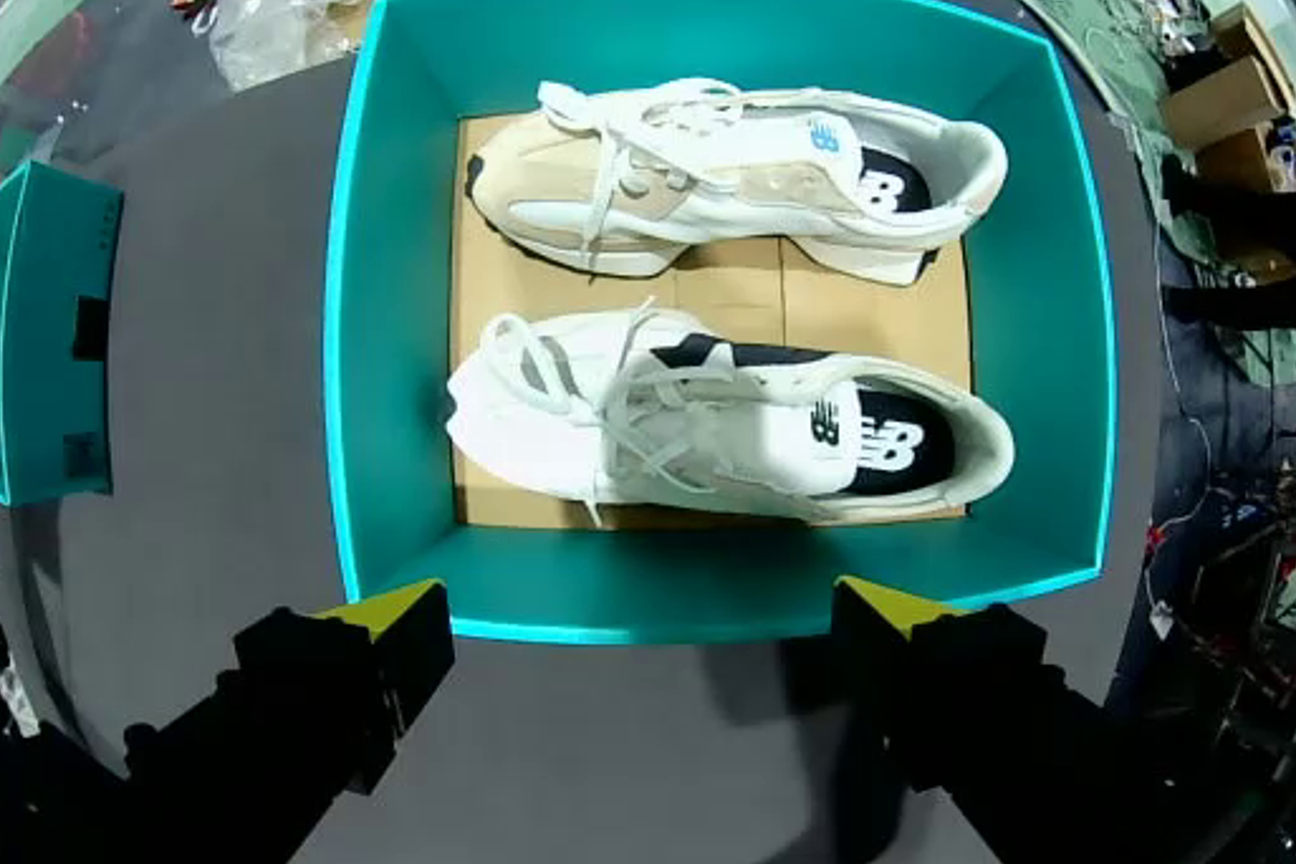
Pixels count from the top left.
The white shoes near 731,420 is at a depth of 23.1 centimetres.
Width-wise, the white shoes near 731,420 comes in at 8.2 centimetres.
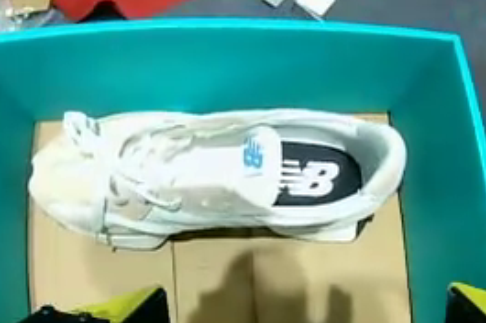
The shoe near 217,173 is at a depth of 23.5 centimetres.
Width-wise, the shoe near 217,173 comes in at 7.6 centimetres.
